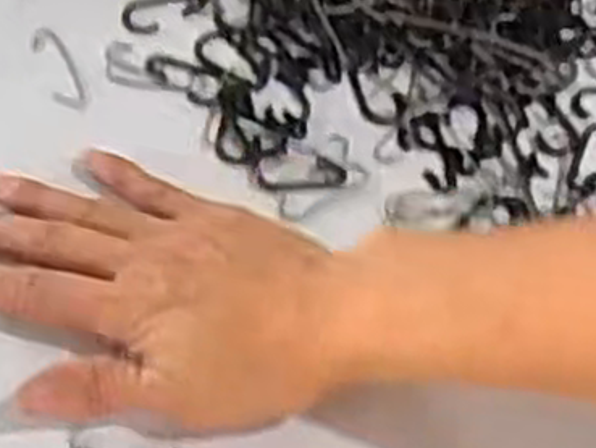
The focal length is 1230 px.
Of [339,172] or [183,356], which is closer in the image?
[183,356]

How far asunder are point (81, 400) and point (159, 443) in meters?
0.03

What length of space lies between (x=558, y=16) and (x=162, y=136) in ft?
0.56

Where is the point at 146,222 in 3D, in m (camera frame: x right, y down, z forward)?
(-0.055, 0.000, 0.452)

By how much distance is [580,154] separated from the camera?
1.593 ft

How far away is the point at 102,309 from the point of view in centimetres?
42.5

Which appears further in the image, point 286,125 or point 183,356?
point 286,125

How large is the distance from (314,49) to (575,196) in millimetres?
123

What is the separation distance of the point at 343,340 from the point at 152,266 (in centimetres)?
8.0

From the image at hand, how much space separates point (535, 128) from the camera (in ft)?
1.60

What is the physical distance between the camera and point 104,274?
43.5cm

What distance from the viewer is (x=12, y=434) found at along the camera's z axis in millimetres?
426

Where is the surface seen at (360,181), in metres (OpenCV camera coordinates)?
(0.025, -0.016, 0.480)

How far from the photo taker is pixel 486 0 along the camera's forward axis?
503 millimetres

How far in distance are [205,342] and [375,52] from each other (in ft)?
0.52

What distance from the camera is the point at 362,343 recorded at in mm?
385

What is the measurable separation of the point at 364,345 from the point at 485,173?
4.84 inches

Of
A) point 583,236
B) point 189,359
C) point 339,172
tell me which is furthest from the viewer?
point 339,172

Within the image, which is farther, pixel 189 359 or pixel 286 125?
pixel 286 125

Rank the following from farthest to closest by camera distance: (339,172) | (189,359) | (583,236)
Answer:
(339,172) > (189,359) > (583,236)

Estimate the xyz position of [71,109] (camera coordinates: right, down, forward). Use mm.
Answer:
(-90, -46, 498)

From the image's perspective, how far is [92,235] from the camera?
0.45m

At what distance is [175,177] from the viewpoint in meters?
0.48
